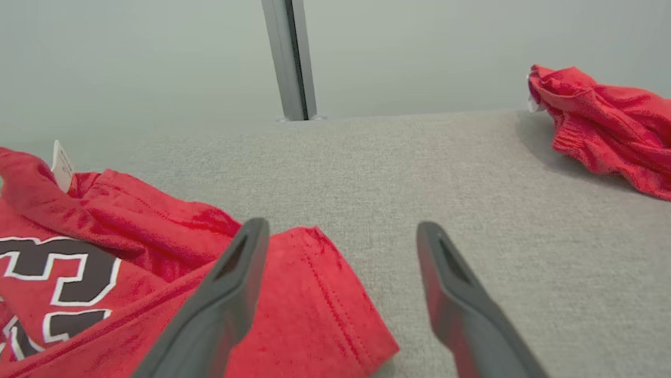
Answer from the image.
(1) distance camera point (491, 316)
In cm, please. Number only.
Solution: 7.4
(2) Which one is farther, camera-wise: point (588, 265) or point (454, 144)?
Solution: point (454, 144)
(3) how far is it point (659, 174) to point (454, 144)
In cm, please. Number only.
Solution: 14.8
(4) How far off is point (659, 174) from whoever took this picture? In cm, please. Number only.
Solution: 24.9
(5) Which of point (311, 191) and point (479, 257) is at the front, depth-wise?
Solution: point (479, 257)
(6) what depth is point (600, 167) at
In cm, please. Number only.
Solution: 26.0
